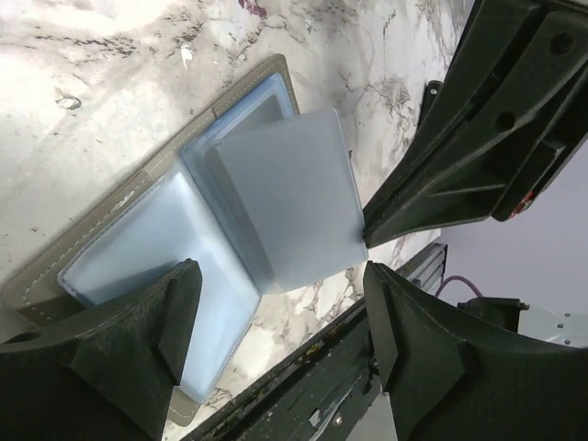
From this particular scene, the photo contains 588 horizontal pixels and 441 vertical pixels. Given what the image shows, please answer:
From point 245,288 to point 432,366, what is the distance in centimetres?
12.2

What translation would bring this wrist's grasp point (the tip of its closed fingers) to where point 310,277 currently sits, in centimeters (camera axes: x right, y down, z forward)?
(1.3, 0.7, 3.0)

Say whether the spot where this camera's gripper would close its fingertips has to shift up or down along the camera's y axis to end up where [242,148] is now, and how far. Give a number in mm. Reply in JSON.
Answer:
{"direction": "up", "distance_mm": 50}

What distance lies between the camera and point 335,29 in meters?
0.243

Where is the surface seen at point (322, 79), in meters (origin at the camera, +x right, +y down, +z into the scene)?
(0.016, -0.096, 0.236)

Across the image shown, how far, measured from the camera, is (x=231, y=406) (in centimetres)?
20.7

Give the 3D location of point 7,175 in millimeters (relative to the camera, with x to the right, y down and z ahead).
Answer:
(-81, -14, 99)

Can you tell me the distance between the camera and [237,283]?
181 mm

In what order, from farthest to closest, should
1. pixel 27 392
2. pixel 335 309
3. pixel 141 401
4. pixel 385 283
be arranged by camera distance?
pixel 335 309
pixel 385 283
pixel 141 401
pixel 27 392

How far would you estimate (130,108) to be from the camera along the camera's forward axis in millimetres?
127

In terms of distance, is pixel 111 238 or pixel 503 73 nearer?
pixel 111 238

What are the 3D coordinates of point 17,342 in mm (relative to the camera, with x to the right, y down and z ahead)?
(-54, 23, 69)

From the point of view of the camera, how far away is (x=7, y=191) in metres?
0.100

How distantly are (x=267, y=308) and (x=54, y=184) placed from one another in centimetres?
13.9

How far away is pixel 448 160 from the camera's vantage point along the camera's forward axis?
6.43 inches

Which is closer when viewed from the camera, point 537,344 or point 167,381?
point 537,344

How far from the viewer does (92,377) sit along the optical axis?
0.237 feet

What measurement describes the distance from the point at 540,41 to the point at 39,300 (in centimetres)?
20.3

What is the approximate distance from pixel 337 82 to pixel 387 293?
7.30 inches

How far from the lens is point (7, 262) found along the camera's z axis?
0.102m

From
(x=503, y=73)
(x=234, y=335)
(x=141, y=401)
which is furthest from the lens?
(x=234, y=335)

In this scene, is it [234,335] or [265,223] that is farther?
[234,335]

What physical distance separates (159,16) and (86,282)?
99mm

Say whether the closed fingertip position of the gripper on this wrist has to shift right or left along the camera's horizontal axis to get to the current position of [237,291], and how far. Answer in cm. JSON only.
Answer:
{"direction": "left", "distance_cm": 2.3}

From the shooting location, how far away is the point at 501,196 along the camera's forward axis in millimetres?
187

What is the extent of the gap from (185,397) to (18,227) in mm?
101

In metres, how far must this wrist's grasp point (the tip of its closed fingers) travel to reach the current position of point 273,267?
0.026
